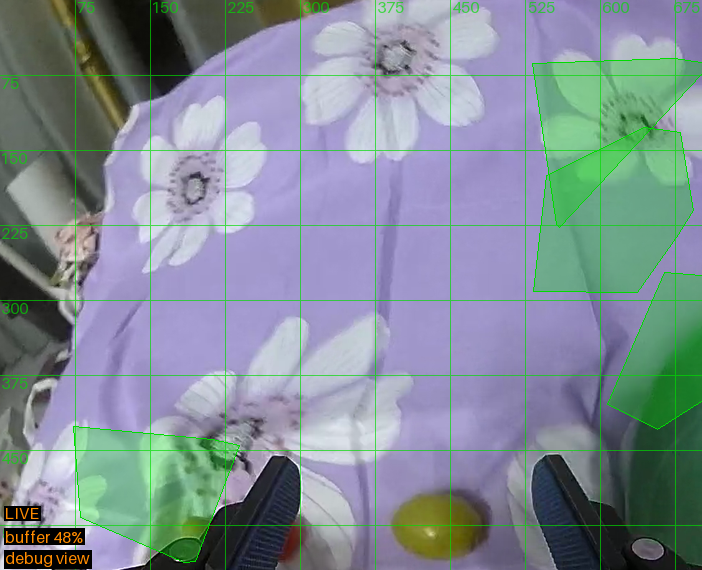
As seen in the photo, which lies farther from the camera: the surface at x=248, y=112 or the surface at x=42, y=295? The surface at x=42, y=295.
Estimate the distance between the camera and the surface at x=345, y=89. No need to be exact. 20 inches.
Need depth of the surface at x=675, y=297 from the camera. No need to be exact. 9 inches.
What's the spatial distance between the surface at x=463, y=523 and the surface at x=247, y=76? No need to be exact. 23 inches.
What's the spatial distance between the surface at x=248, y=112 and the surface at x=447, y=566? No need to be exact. 22 inches.
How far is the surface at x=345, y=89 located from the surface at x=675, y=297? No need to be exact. 17 inches.
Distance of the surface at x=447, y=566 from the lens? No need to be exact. 7 inches.
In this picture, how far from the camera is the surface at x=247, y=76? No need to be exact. 22 inches.
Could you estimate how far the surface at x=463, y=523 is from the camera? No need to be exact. 7 inches.
